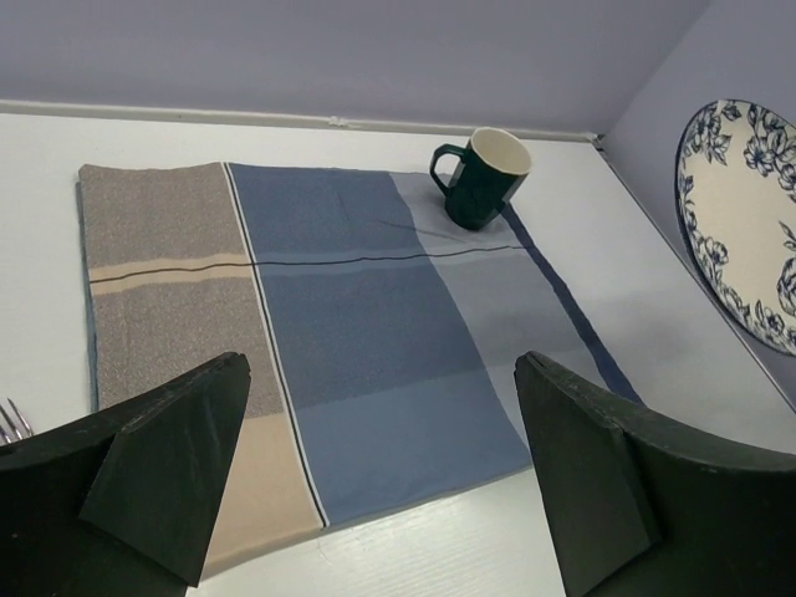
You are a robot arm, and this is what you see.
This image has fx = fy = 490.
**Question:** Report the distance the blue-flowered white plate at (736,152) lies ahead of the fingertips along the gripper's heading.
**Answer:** Roughly 28.1 cm.

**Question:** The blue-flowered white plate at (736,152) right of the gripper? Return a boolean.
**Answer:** true

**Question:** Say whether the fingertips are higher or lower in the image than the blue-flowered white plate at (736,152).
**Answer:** In the image, the fingertips appear lower than the blue-flowered white plate at (736,152).

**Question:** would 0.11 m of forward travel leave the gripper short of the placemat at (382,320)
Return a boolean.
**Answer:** true

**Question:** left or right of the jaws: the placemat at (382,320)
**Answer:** It's left for the placemat at (382,320).

